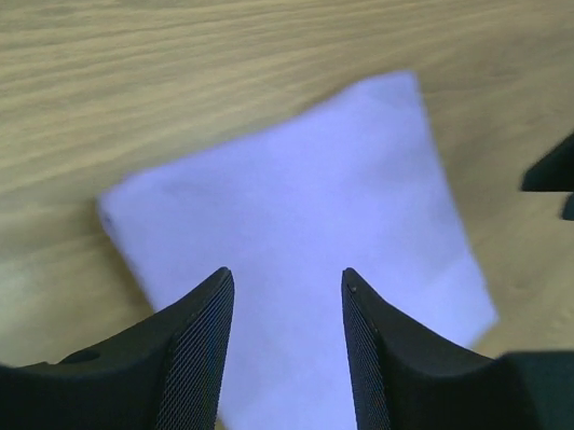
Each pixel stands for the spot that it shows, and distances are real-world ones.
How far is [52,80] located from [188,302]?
0.603 ft

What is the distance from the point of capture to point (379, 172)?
30.7 cm

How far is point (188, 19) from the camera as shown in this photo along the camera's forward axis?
270 mm

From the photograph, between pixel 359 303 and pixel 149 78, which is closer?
pixel 359 303

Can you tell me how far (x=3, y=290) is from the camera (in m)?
0.213

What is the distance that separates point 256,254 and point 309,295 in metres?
0.045

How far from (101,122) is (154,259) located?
85 millimetres

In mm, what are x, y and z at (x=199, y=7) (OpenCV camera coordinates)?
(-56, -133, 274)

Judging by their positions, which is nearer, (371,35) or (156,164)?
(156,164)

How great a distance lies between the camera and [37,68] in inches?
8.99

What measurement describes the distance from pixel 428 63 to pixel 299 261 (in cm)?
22.9

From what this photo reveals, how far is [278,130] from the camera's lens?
274mm

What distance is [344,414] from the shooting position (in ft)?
0.889

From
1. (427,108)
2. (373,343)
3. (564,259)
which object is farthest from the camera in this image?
(564,259)

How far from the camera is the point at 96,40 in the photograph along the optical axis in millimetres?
243

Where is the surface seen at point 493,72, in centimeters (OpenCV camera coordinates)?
(20.7, -14.3, 41.6)

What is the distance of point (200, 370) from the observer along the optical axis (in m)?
0.101

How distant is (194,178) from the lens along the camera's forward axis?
243 millimetres

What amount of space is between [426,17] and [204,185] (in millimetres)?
270

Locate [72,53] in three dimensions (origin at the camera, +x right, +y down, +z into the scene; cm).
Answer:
(-11.8, -8.9, 23.7)

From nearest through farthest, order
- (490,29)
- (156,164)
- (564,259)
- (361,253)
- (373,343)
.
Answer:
1. (373,343)
2. (156,164)
3. (361,253)
4. (490,29)
5. (564,259)

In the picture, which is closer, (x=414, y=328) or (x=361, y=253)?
(x=414, y=328)

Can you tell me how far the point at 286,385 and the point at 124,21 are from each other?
236mm
